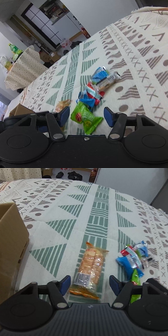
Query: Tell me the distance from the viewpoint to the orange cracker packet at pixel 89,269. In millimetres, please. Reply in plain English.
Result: The picture puts the orange cracker packet at pixel 89,269 at a depth of 150 millimetres.
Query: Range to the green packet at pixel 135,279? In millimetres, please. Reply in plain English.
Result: The distance between the camera and the green packet at pixel 135,279 comes out to 148 millimetres.
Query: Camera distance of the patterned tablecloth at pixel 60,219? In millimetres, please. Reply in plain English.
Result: Relative to the camera, the patterned tablecloth at pixel 60,219 sits at a depth of 225 millimetres.
